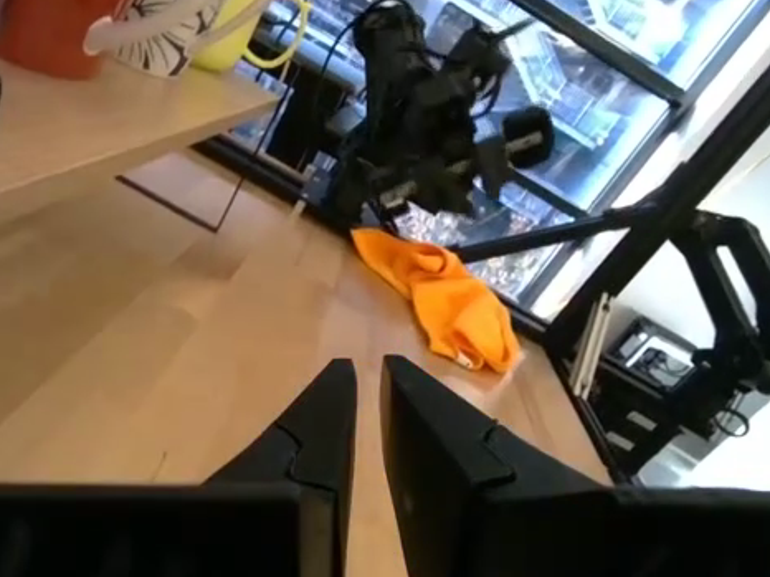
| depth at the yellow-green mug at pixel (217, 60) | 0.407m |
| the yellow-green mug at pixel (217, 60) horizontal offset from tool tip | Left: 0.089m |
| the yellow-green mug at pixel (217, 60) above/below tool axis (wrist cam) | Up: 0.083m |
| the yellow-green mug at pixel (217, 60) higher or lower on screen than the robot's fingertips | Higher |
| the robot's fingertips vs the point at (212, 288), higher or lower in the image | Lower |
